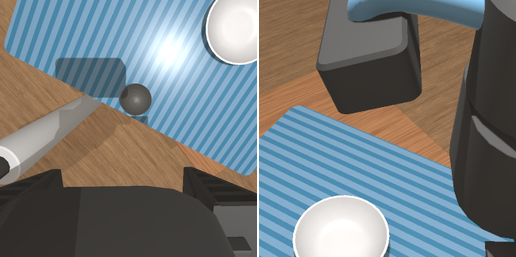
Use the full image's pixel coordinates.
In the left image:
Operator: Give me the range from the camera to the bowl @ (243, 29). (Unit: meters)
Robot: 0.361 m
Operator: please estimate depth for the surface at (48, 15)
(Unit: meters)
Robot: 0.392 m
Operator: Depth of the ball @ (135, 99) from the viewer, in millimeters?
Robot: 363 mm
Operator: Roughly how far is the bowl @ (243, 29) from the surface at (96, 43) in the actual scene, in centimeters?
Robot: 25.6 cm
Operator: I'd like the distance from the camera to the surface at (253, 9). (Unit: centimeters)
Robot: 34.9 cm
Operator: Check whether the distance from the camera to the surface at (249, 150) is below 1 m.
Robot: yes
